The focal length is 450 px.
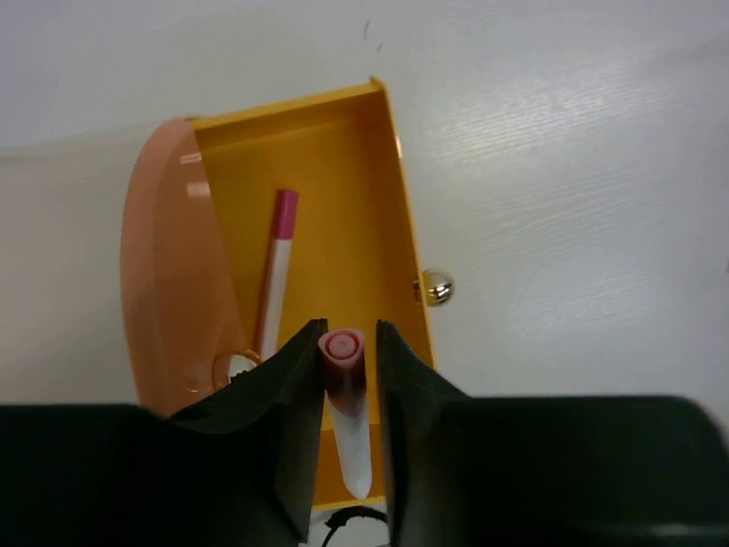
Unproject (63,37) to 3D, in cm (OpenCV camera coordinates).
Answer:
(-23.9, -18.5, 34.6)

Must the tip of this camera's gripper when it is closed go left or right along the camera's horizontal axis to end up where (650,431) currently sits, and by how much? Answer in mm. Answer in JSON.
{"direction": "right", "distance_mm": 27}

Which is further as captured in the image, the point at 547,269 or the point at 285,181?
the point at 547,269

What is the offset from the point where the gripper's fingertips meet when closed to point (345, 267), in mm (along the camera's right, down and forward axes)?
(-8, -23, 137)

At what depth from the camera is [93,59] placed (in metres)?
0.349

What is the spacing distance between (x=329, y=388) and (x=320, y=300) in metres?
0.166

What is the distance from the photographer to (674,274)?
38.9cm

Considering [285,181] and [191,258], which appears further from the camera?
[285,181]

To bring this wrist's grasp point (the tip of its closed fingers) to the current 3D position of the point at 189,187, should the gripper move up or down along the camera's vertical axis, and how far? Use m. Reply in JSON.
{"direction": "up", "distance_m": 0.054}

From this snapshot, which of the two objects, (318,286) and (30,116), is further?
(30,116)

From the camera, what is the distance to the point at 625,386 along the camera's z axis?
41.6 centimetres

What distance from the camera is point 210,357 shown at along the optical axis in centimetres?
17.9

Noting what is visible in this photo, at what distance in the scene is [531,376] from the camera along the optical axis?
1.361ft

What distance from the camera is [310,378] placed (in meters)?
0.114

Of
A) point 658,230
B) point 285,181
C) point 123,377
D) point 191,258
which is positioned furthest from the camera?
point 658,230

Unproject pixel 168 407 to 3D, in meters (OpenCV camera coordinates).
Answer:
(-0.068, 0.045, 0.150)

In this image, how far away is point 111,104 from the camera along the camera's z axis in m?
0.358

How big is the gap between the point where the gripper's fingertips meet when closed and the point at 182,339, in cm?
6.3

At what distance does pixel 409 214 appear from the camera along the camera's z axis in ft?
0.678

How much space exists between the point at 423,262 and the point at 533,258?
3.79 inches

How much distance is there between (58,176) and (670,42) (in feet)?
1.373

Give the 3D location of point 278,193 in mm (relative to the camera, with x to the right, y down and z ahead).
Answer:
(-55, -49, 274)

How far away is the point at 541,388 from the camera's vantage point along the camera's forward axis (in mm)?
418

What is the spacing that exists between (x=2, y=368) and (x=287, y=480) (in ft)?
0.374

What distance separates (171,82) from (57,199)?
24.0cm

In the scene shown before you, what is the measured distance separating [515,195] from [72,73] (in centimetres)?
37.2

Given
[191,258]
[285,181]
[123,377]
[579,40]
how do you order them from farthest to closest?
[579,40], [285,181], [191,258], [123,377]
